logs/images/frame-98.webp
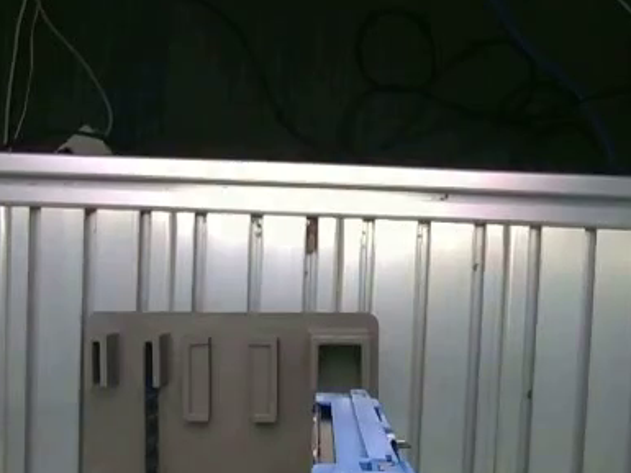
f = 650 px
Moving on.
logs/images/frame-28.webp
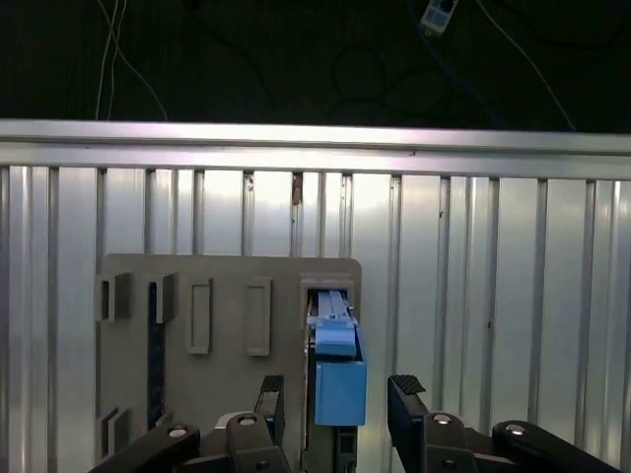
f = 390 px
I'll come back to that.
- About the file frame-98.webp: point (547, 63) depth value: 131 cm
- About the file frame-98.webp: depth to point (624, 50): 131 cm
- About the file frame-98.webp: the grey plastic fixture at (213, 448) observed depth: 45 cm
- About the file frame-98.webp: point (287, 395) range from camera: 45 cm
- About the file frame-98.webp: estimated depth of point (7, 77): 133 cm
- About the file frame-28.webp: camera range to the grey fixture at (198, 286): 30 cm
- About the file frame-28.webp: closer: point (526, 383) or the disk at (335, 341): the disk at (335, 341)
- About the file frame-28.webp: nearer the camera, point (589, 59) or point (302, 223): point (302, 223)
